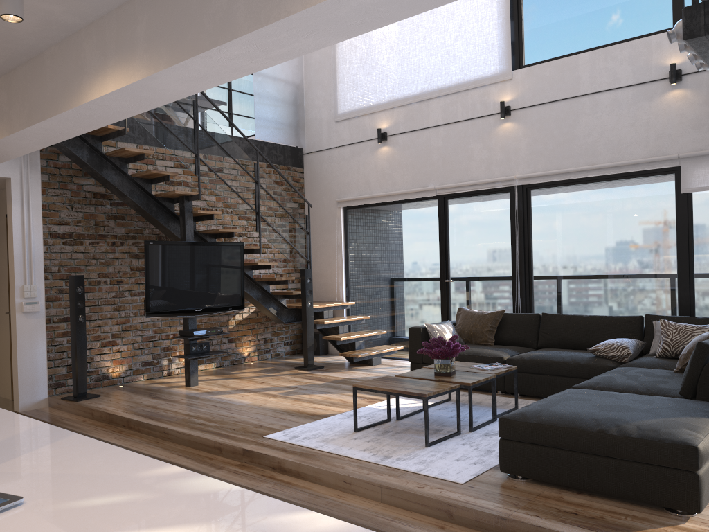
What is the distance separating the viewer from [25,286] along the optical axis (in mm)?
5948

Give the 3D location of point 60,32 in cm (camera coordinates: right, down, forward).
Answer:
(-178, -147, 371)

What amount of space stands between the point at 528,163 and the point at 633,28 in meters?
1.60

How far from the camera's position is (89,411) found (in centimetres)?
556

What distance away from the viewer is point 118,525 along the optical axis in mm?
1172

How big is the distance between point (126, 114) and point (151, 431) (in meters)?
2.46

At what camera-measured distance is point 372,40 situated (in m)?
7.97

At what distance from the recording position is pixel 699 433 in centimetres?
293

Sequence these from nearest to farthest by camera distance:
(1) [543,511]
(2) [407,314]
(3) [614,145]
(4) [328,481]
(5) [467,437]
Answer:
(1) [543,511]
(4) [328,481]
(5) [467,437]
(3) [614,145]
(2) [407,314]

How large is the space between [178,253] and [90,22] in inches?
114

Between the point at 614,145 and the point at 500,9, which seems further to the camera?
the point at 500,9

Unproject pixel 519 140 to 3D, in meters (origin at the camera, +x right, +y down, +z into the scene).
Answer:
(1.80, -1.47, 6.69)

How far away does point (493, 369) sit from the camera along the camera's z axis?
4839 millimetres

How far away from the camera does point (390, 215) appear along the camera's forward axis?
795 centimetres

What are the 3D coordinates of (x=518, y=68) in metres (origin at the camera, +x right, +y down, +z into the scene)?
(1.80, -2.26, 6.71)

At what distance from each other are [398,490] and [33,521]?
2.35m

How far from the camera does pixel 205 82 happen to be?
11.0 ft

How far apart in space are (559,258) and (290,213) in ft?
10.2

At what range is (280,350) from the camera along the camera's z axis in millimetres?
8470

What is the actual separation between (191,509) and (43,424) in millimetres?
1028

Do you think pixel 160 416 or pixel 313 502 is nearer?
pixel 313 502

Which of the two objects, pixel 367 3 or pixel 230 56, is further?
pixel 230 56

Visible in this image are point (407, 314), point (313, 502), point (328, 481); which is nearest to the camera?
point (313, 502)
